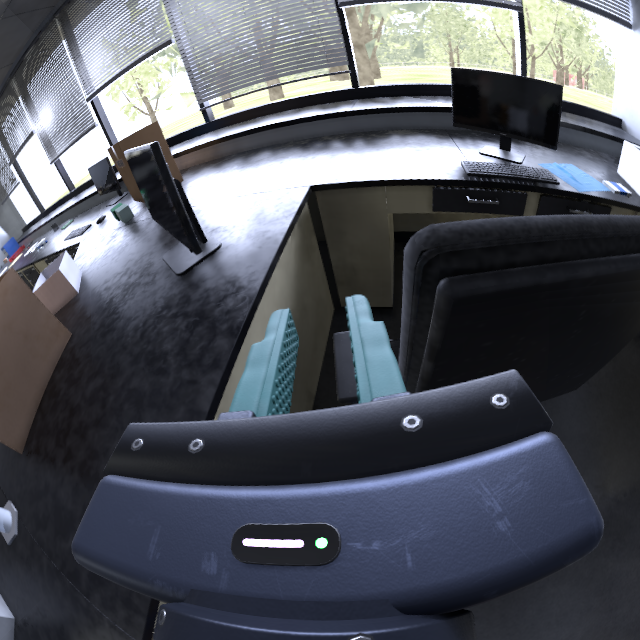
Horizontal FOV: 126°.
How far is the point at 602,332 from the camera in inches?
9.40

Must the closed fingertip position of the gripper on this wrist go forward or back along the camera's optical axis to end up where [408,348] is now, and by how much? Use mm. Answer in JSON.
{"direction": "forward", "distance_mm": 135}

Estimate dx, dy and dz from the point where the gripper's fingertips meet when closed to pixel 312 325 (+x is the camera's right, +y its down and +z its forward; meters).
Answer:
(-0.034, 0.025, 1.163)

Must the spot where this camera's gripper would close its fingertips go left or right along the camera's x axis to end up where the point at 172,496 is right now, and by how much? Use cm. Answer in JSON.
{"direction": "left", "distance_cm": 3.2}

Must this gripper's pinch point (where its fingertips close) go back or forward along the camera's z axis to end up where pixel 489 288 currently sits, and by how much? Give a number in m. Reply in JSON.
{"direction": "forward", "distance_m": 0.020}

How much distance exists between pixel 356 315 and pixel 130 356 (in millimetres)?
776

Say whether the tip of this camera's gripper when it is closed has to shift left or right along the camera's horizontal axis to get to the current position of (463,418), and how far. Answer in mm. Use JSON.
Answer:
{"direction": "right", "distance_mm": 29}

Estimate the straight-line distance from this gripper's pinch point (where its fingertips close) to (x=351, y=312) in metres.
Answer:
0.026

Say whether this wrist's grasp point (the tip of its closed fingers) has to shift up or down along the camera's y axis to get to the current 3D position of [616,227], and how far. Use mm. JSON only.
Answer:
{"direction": "up", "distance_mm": 82}

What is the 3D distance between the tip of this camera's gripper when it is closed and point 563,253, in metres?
0.204

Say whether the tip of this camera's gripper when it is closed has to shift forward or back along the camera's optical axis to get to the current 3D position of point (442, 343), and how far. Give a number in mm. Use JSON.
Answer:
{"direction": "forward", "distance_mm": 71}

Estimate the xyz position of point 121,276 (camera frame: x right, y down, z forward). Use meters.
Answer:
(-0.816, -0.179, 1.000)

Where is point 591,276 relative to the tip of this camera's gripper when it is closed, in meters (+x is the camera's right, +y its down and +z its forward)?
(0.217, -0.034, 0.008)

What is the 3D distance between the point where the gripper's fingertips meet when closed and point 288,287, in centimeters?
89.4

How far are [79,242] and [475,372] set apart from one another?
2.475 meters

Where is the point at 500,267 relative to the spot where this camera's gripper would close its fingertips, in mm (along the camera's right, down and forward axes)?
(134, -39, 34)

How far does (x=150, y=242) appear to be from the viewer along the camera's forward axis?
113.4 centimetres

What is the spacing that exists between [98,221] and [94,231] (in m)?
0.126

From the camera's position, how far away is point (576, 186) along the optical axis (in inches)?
32.43

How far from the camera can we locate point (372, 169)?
1118mm
